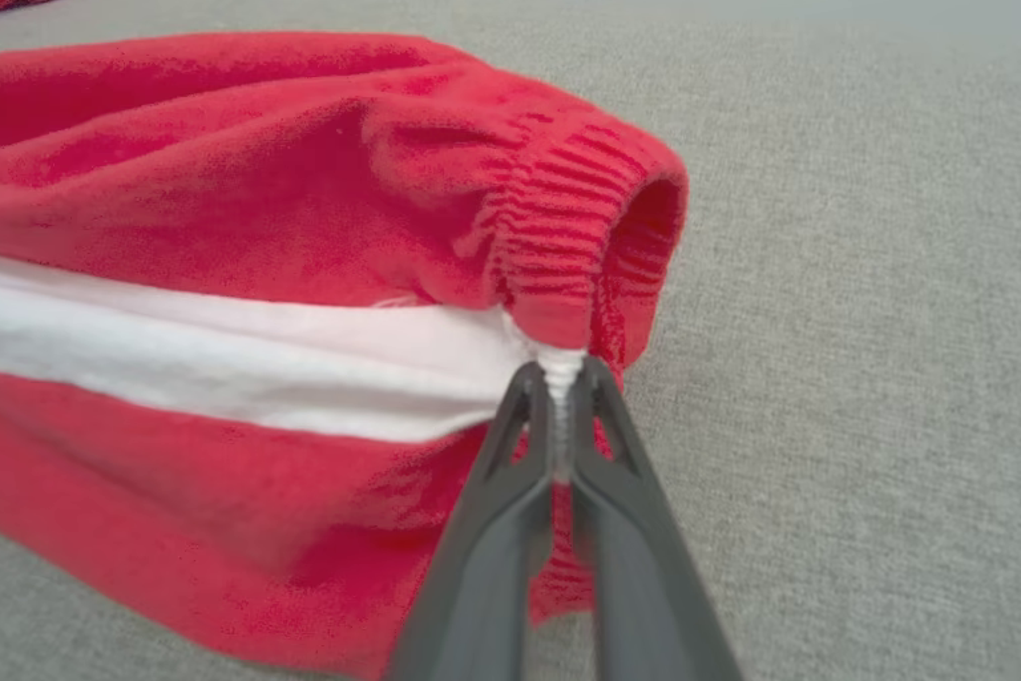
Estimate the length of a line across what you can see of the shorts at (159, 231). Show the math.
Actual size ≈ 14.2 cm
Opposite edges: (34, 551), (237, 33)
Size in the image = √((237 - 34)² + (551 - 33)²) = 556 px
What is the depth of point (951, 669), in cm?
13.3
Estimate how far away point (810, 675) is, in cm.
13.4
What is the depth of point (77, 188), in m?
0.145
